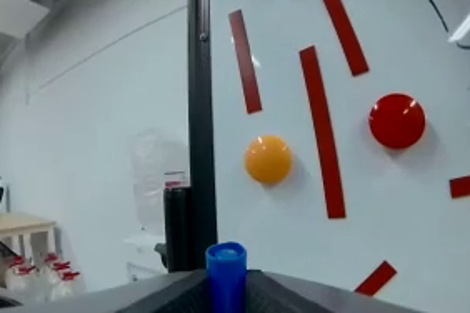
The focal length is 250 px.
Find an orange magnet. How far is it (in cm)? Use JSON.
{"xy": [267, 160], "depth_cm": 14.8}
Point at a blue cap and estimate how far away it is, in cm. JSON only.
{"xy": [227, 260], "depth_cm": 10.0}
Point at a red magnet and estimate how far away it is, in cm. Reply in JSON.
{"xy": [397, 119], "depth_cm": 11.6}
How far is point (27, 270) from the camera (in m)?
1.43
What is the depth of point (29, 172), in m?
2.38
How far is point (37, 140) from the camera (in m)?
2.30
